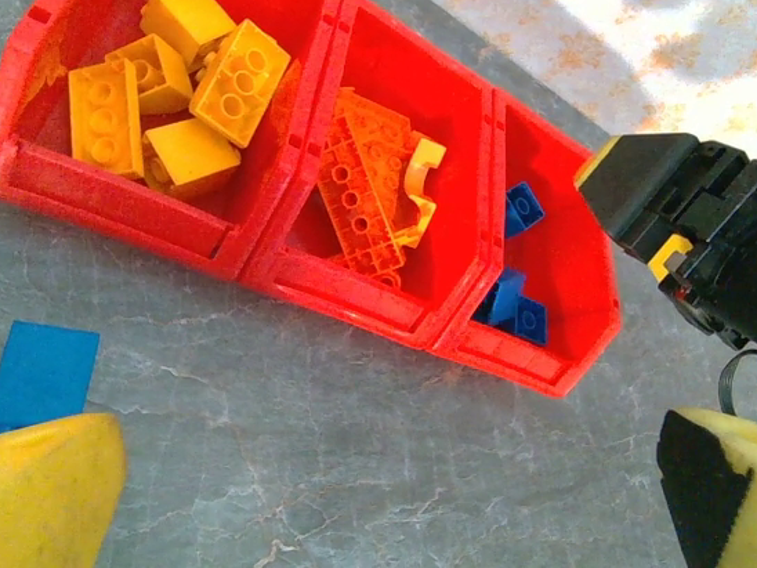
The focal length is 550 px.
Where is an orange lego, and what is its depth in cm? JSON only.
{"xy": [104, 101], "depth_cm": 27.1}
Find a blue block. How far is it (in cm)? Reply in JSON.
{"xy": [46, 368], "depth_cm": 20.9}
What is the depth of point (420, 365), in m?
0.353
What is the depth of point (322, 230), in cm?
34.2
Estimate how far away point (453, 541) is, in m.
0.322
